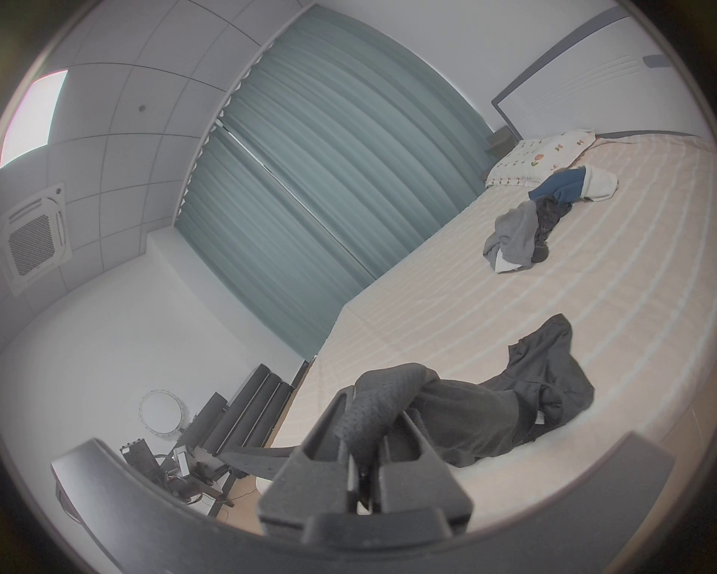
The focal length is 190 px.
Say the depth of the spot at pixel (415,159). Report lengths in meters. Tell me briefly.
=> 1.37 m from the camera.
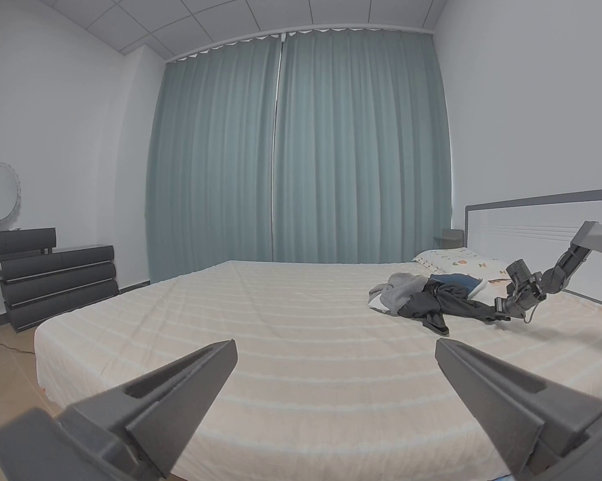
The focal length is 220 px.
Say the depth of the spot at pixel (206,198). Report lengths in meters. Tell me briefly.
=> 2.14 m from the camera.
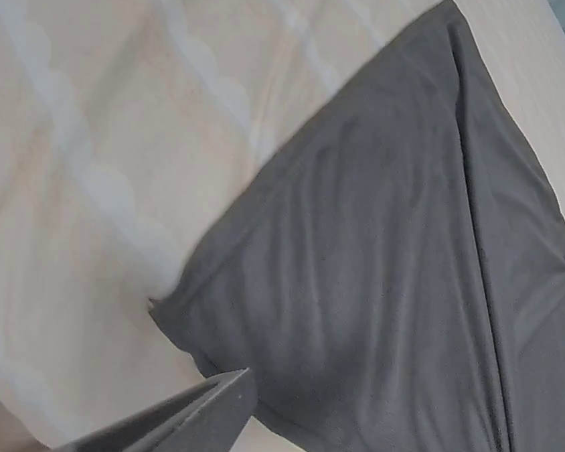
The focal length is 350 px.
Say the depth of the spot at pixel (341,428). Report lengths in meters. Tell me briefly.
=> 0.16 m from the camera.
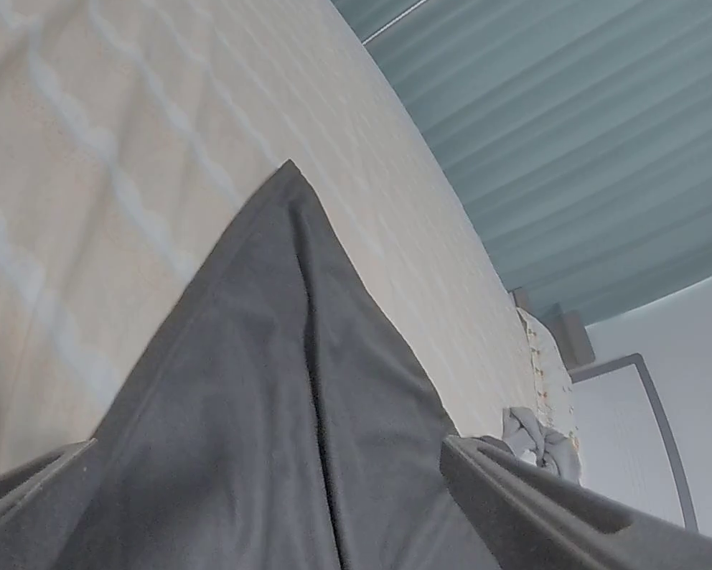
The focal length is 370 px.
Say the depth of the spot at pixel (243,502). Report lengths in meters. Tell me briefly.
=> 0.16 m from the camera.
